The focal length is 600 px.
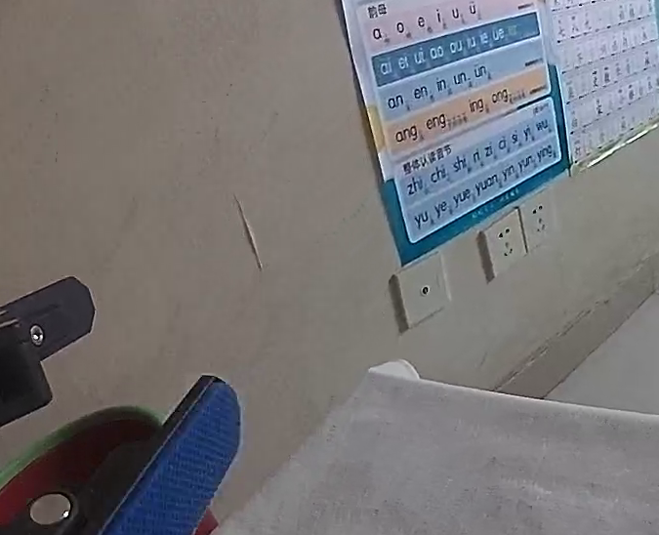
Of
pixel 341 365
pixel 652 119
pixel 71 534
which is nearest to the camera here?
pixel 71 534

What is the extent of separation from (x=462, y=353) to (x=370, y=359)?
182 mm

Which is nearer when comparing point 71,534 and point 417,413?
point 71,534

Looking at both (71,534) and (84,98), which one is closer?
(71,534)

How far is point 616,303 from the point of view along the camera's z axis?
3.780 feet

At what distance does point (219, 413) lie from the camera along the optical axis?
112mm

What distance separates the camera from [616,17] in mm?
982

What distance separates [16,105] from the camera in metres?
0.529

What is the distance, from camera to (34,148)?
0.550 m

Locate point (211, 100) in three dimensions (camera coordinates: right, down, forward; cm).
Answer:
(-13.6, -17.9, 63.8)

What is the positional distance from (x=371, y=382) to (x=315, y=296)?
0.861 ft

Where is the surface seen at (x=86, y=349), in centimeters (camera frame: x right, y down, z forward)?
(-27.3, 9.1, 62.3)

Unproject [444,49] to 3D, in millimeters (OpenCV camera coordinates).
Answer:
(153, -305, 789)

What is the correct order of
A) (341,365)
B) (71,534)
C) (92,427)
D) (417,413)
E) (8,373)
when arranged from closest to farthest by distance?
(71,534)
(8,373)
(417,413)
(92,427)
(341,365)

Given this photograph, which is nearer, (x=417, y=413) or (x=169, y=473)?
(x=169, y=473)

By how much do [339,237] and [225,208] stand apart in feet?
0.535

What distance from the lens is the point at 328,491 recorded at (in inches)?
16.35

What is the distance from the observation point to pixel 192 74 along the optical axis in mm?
620

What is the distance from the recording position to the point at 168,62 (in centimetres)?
60.2

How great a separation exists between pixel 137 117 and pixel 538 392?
842 millimetres

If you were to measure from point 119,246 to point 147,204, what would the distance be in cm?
5.4

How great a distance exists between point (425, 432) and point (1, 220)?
45.4cm

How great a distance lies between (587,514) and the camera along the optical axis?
0.324 m
